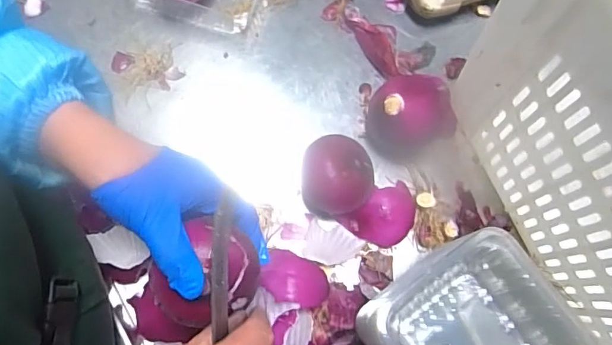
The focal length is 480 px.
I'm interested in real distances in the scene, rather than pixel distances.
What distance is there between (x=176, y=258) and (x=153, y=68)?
0.301 metres

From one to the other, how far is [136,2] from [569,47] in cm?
45.9

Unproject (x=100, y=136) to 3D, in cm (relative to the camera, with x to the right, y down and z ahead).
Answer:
(-13.6, -2.4, 31.5)

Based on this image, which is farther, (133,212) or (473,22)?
(473,22)

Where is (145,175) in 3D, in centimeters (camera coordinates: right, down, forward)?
(-10.4, 0.2, 31.0)

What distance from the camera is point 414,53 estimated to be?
0.562 m

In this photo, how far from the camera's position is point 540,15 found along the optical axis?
1.041 feet

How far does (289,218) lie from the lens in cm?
49.2

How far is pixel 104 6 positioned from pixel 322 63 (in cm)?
26.5

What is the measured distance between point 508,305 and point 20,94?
38.6cm

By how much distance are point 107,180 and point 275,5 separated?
0.346 metres

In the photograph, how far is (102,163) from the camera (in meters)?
0.309

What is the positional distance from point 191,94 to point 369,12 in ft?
0.789

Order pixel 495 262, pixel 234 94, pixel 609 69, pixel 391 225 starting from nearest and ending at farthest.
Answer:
pixel 609 69 < pixel 495 262 < pixel 391 225 < pixel 234 94

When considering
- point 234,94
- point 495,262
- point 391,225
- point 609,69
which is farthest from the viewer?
point 234,94

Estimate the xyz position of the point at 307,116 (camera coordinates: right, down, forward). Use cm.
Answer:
(0.2, -6.2, 53.4)

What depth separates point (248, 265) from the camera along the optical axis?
13.12 inches

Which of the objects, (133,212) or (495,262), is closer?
(133,212)

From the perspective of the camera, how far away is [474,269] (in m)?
0.402

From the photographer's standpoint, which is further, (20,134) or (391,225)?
(391,225)

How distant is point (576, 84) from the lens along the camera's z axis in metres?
0.319

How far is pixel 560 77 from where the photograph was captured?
33.0 centimetres

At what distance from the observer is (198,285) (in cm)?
30.5
